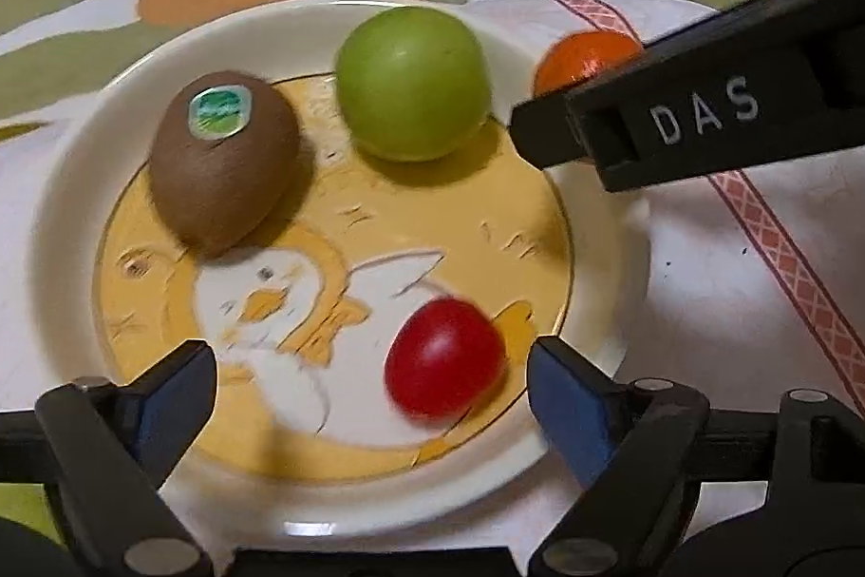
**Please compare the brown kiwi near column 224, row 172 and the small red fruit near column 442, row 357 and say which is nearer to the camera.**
The small red fruit, by the look of it.

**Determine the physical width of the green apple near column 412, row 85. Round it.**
That'd be about 5 centimetres.

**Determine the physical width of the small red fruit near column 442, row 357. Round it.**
The small red fruit near column 442, row 357: about 4 centimetres.

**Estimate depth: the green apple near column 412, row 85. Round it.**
I'd estimate 23 centimetres.

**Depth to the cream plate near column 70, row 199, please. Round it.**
Roughly 23 centimetres from the viewpoint.

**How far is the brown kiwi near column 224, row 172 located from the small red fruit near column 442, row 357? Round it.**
It comes to 9 centimetres.

